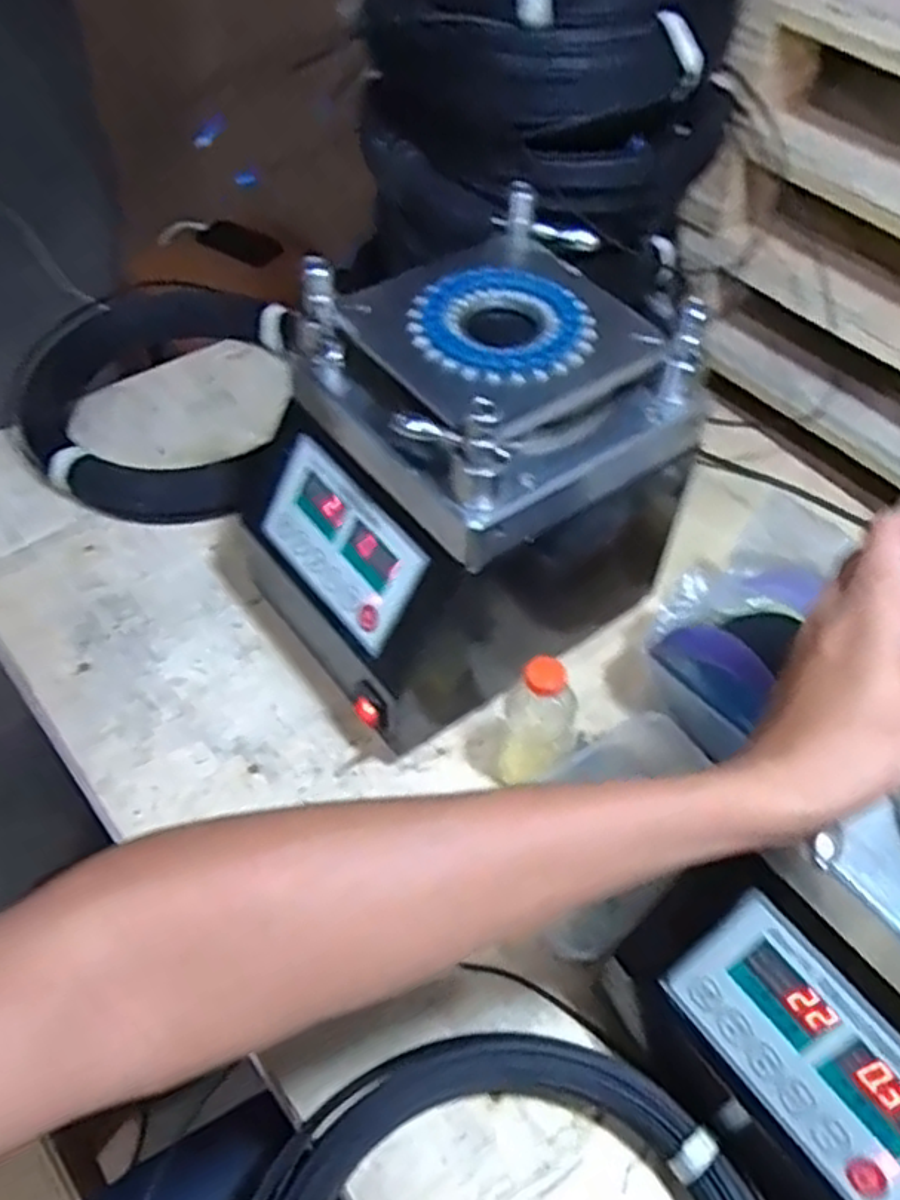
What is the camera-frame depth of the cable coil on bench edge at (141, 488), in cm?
90.7
